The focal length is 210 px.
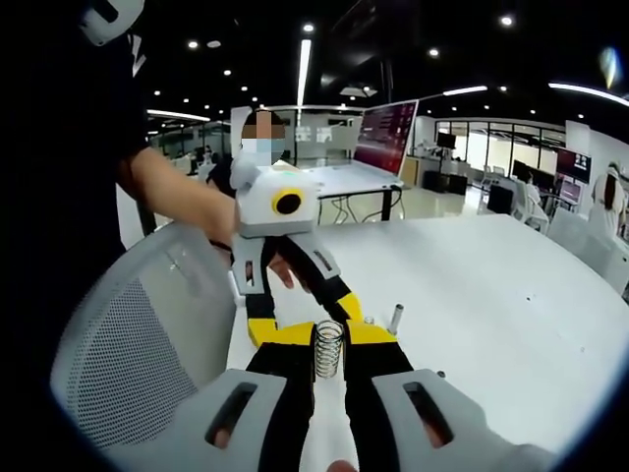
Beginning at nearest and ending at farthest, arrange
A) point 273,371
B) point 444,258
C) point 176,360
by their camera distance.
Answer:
point 273,371
point 176,360
point 444,258

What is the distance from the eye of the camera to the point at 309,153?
536.2 cm

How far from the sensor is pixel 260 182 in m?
0.168

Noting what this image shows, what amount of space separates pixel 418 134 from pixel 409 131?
238.33 inches

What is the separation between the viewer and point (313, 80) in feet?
13.221

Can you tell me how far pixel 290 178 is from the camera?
17.2 centimetres

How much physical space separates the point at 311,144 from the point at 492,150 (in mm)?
5063

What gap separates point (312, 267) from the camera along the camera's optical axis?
0.654 ft

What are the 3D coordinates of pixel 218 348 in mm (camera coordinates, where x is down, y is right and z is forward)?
(175, -156, 249)

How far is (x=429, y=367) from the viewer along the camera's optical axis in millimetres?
209

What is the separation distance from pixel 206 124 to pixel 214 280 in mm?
6196

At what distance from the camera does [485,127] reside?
3.860m

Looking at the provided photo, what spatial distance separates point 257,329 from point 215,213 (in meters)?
0.162

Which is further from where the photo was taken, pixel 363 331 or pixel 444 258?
pixel 444 258

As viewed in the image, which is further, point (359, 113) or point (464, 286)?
point (359, 113)

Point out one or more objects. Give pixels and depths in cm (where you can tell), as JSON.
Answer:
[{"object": "spring", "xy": [328, 346], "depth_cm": 10.6}, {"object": "grey mesh chair", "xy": [137, 344]}]

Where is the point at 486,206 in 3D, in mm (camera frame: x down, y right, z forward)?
(-596, 3719, 3651)

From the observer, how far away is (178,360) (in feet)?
0.573
